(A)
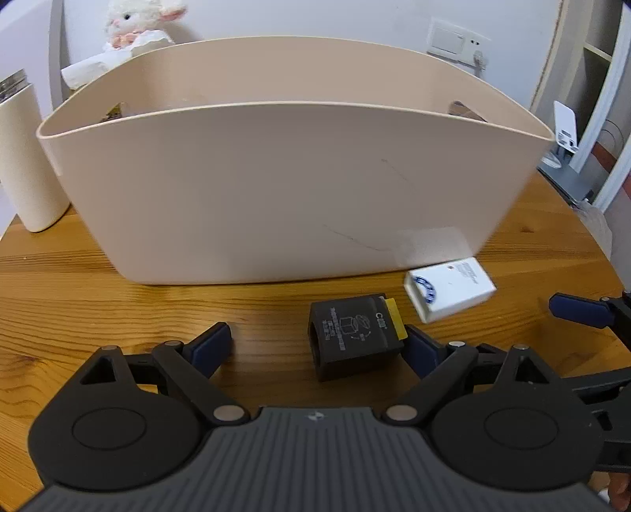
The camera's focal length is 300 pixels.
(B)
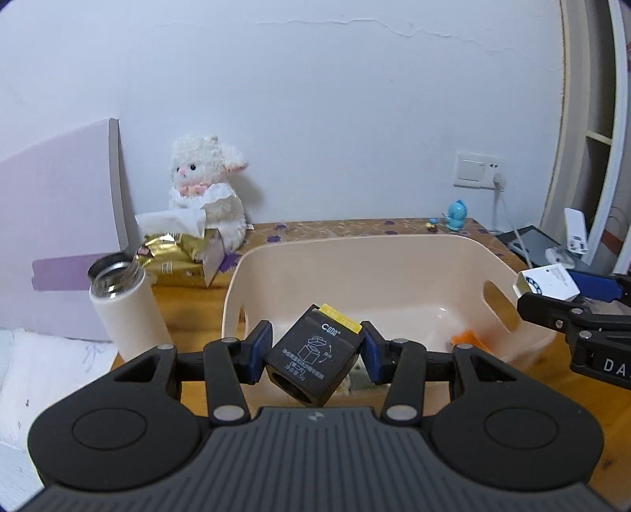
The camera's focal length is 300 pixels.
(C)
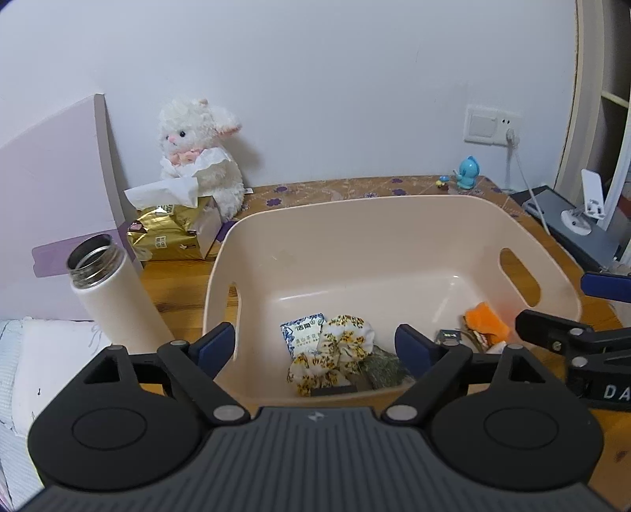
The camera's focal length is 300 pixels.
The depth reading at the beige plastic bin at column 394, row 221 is 0.30m.
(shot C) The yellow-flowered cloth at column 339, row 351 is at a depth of 0.23m.
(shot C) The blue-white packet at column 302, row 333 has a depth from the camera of 0.27m.
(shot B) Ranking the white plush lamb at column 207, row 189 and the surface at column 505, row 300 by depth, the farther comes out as the white plush lamb at column 207, row 189.
